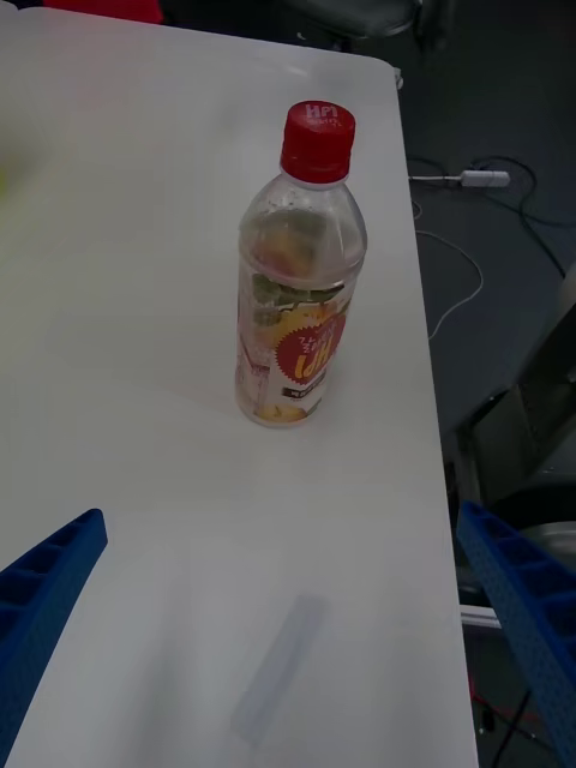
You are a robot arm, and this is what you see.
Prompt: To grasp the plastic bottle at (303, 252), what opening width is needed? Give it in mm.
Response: 63

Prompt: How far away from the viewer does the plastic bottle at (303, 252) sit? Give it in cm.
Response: 22.7

